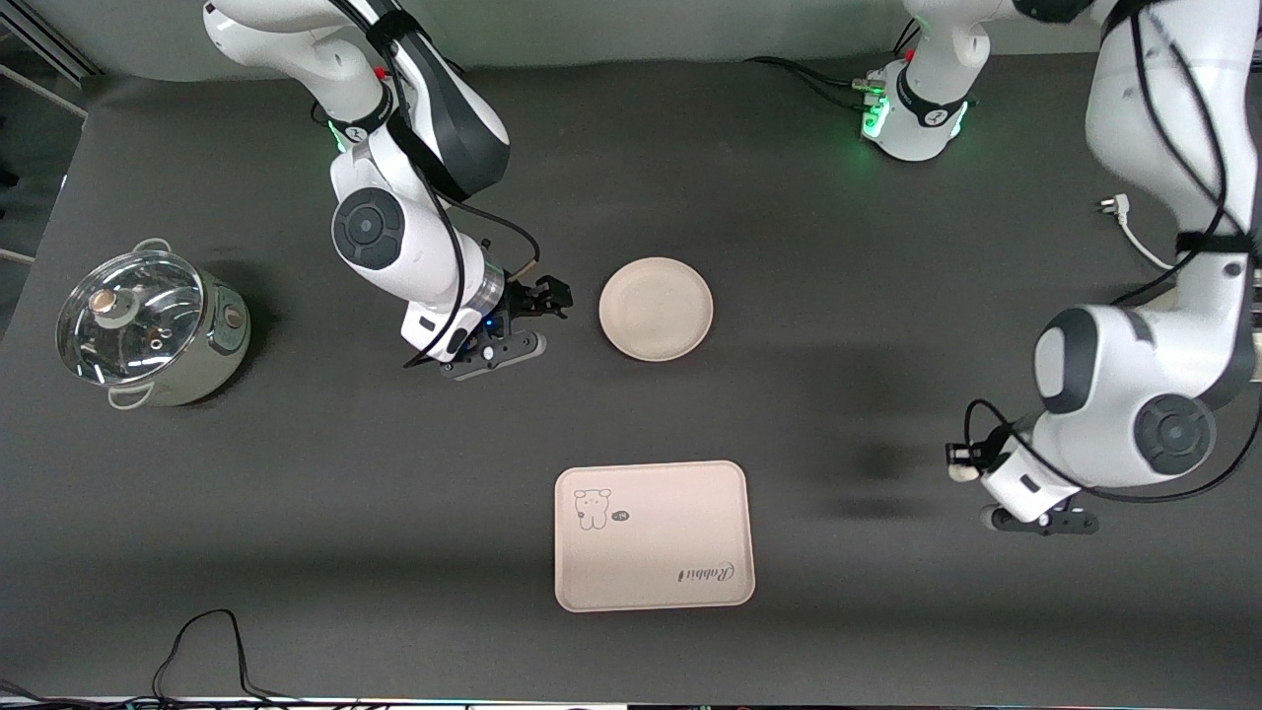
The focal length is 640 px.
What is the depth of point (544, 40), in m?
1.307
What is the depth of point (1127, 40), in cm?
56.8
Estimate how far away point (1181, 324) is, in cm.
59.7
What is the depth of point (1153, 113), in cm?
55.4
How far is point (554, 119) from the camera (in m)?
1.283
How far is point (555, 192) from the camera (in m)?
1.232
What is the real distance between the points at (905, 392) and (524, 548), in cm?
67.1
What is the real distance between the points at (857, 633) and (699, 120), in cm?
95.1
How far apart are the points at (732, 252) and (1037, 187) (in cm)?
58.1
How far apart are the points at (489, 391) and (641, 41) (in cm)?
78.0
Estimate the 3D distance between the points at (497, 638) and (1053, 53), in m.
1.513
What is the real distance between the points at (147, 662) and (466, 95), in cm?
99.5
